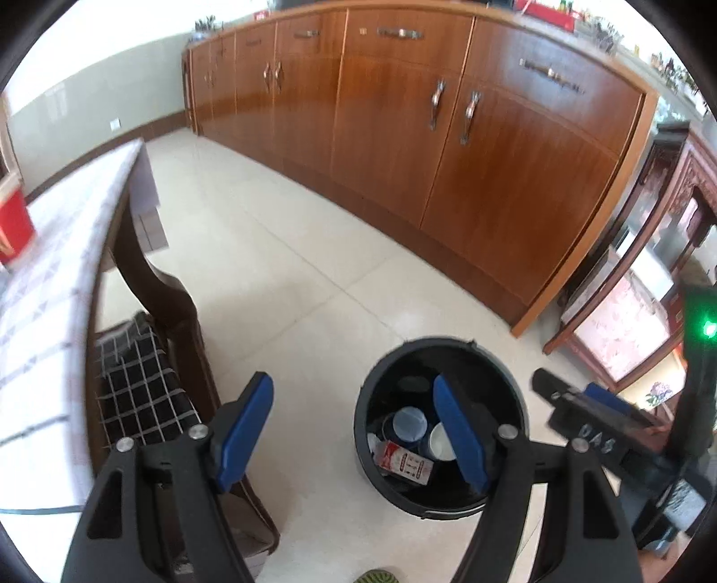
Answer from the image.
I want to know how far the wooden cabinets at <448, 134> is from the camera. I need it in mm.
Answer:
528 mm
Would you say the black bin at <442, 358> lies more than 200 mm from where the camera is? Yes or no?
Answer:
yes
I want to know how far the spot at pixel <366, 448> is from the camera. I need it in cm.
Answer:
26.6 cm
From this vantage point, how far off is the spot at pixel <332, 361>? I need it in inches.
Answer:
23.5 in
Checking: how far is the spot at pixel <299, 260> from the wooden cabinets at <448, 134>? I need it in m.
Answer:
0.534 m
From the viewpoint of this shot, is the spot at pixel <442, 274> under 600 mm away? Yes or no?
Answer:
no
